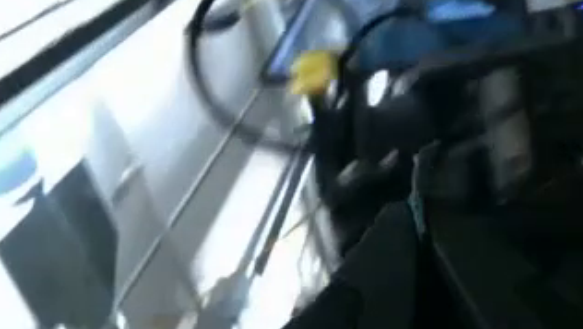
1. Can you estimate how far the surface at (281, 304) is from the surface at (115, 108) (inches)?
72.7 inches
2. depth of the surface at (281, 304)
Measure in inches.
170.9 inches
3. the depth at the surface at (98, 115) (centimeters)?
323.4 centimeters
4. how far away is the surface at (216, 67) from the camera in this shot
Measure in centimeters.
436.1 centimeters
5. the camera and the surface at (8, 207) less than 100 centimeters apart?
Nope
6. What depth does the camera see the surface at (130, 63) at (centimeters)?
351.0 centimeters
